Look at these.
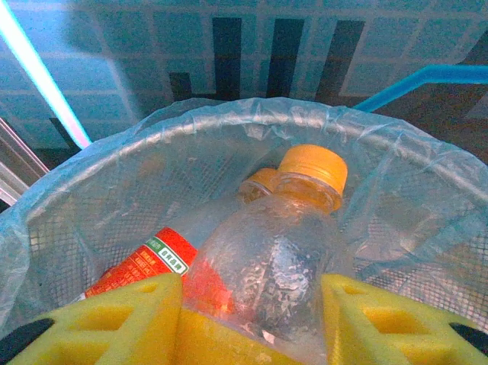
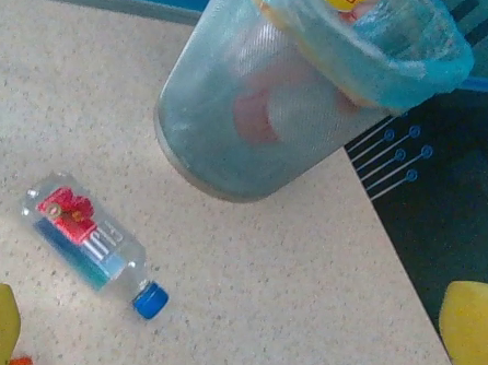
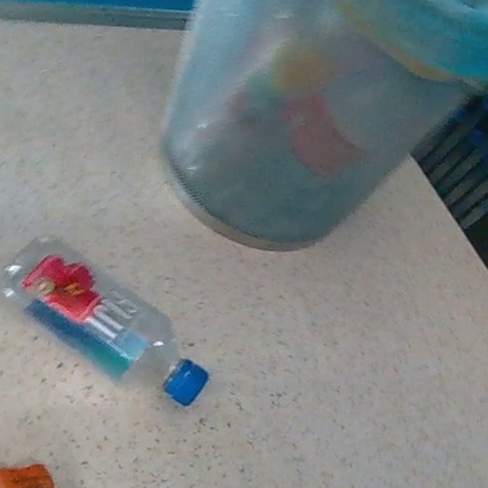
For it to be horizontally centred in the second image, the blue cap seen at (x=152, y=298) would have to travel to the right.
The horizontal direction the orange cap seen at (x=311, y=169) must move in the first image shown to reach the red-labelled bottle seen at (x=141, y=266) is left.
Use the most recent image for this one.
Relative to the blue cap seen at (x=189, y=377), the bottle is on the left in the image.
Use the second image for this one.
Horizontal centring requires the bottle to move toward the right.
